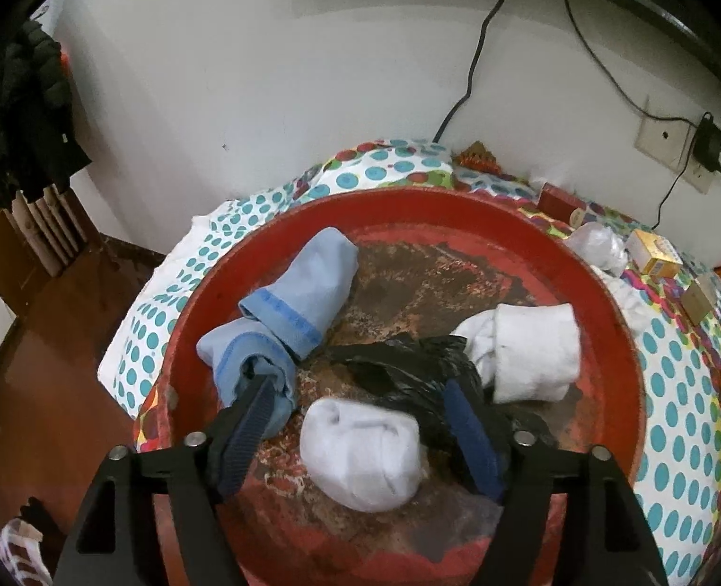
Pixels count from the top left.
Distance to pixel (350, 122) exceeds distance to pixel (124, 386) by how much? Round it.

4 inches

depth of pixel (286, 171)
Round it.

21 inches

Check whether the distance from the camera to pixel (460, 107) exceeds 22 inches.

No

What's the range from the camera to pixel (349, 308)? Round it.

9 inches

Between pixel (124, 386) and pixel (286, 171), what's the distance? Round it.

19 inches

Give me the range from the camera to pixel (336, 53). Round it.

13 inches

